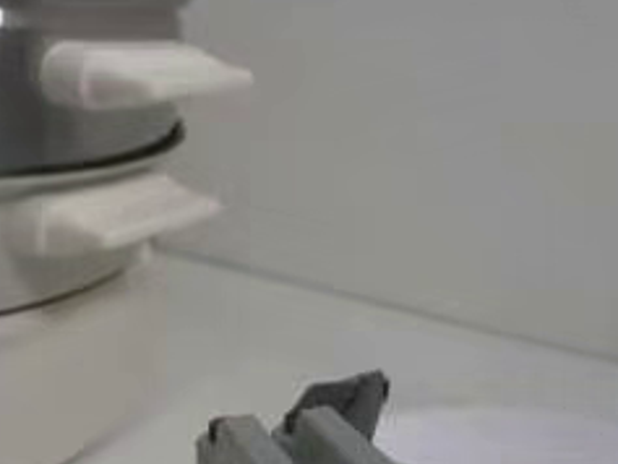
Distance of point <355, 110> from the lens, in millimeters?
Answer: 637 millimeters
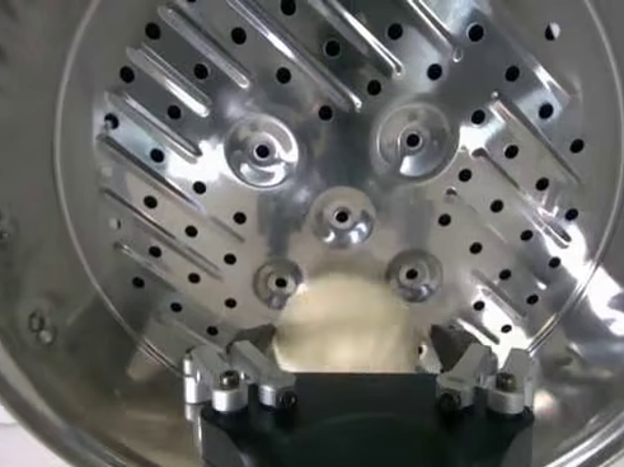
Distance of point <272, 146> from the lens, in millimeters?
Answer: 201 millimeters
